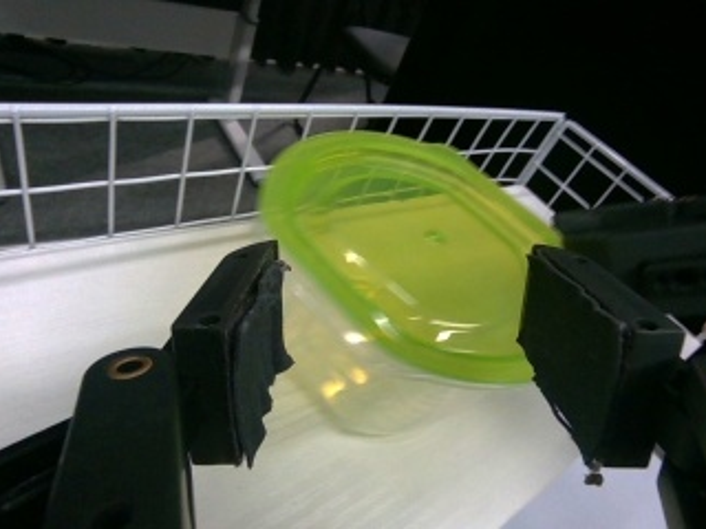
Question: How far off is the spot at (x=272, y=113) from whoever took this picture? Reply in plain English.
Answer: The scene depth at the spot at (x=272, y=113) is 0.188 m.

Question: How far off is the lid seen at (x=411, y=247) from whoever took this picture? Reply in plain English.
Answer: The scene depth at the lid seen at (x=411, y=247) is 0.163 m.

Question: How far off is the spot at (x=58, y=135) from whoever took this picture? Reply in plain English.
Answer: The scene depth at the spot at (x=58, y=135) is 1.476 m.

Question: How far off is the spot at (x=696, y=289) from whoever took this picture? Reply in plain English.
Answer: The scene depth at the spot at (x=696, y=289) is 0.117 m.

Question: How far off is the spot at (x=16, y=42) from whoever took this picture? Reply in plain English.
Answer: The scene depth at the spot at (x=16, y=42) is 1.636 m.

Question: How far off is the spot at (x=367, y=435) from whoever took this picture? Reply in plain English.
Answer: The scene depth at the spot at (x=367, y=435) is 0.162 m.

